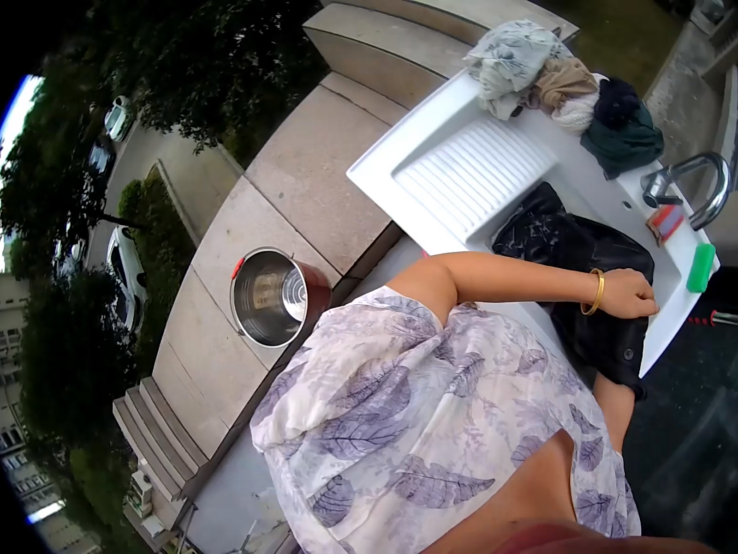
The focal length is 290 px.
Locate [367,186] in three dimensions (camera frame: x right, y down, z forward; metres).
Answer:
(-0.006, -0.170, 0.518)

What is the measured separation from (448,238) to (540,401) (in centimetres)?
34.6

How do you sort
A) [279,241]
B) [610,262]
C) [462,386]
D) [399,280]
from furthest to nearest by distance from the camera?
[279,241]
[610,262]
[399,280]
[462,386]

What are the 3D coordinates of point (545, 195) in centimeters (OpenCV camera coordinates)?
(38.3, -19.0, 52.6)

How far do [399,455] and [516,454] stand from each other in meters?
0.08

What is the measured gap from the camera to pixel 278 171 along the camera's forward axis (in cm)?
128.3

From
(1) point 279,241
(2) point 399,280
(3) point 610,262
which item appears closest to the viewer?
(2) point 399,280

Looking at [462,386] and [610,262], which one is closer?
[462,386]

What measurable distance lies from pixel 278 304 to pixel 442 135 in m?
0.98

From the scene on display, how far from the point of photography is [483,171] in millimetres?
503

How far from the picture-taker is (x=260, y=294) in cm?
131.3

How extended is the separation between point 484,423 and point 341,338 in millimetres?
111

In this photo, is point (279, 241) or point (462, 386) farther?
point (279, 241)

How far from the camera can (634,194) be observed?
0.35m

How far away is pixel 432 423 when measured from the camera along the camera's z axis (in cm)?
14.5

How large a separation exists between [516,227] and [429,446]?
21.03 inches

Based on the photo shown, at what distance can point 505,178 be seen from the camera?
49.9 centimetres

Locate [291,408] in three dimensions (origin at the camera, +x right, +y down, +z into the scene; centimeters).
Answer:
(-4.2, 6.7, 13.4)

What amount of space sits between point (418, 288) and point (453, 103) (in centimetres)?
41.9

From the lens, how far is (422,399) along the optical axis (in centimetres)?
16.0

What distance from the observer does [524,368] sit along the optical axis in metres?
0.22

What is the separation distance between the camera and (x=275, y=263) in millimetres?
1316

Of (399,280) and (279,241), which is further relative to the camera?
(279,241)
